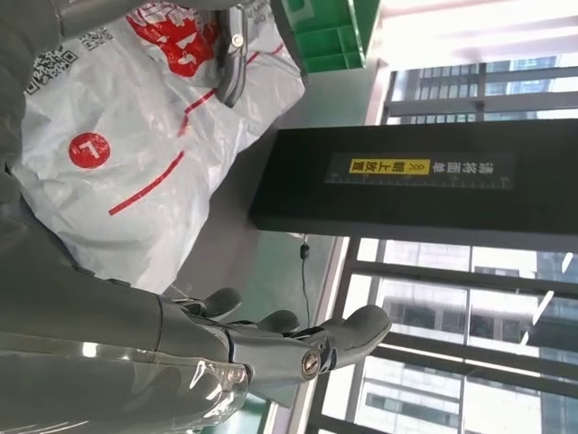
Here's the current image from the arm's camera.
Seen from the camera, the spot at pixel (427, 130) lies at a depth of 17.7 inches.
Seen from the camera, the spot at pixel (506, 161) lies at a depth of 15.6 inches.
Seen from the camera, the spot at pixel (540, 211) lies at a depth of 14.1 inches.
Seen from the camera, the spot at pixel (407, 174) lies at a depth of 16.8 inches.
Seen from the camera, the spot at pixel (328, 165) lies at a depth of 18.4 inches.
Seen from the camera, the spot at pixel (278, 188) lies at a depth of 18.7 inches.
